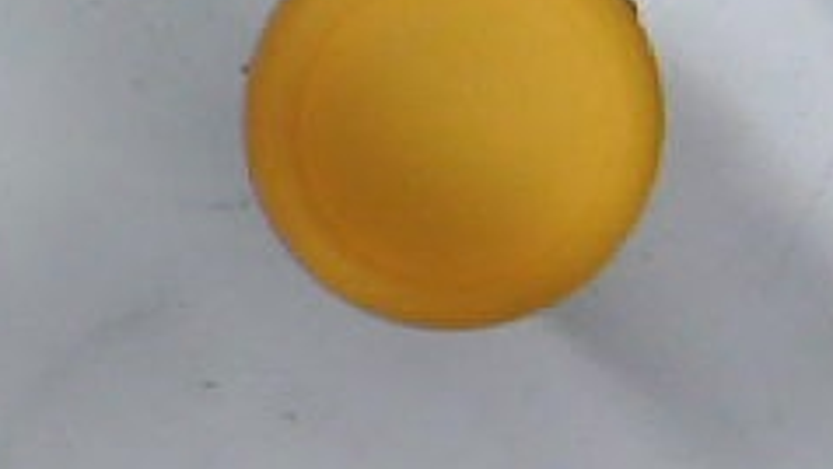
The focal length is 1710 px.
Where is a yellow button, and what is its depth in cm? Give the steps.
Position in the image: (453, 78)
Edges: (246, 119), (659, 119)
Span in the image = 659 - 246 = 413 px
Real span ~ 3.7 cm
Distance from the camera = focal length * real span / span in the image = 1710 * 3.7 / 413 = 15.3 cm
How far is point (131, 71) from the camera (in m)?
0.23
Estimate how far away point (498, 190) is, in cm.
15.3
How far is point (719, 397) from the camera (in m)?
0.23
